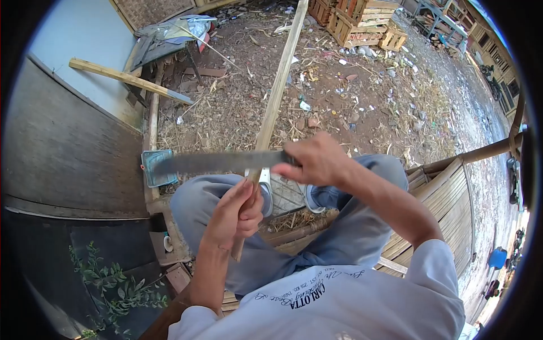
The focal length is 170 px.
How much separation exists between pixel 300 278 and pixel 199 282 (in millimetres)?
217

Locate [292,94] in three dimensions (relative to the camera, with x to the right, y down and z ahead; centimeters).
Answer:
(18.7, -59.0, 131.6)

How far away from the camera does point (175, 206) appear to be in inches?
11.57

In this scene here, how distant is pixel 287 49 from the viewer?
23.6 cm

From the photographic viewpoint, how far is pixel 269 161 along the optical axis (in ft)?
0.784

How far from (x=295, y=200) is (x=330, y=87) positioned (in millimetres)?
1113

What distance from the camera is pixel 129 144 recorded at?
967mm

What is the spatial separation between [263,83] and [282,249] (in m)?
1.261

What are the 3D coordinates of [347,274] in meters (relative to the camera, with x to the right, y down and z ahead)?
(0.152, 0.206, 0.264)

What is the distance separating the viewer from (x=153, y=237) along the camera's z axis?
3.302 ft

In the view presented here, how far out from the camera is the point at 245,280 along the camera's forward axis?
0.328 metres

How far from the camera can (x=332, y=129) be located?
1267 mm

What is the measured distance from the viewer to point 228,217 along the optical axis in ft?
0.746

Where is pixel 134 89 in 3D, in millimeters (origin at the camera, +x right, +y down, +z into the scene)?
(-1140, -662, 1032)

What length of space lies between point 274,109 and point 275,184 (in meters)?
0.537

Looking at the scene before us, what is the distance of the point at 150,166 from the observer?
1086 mm
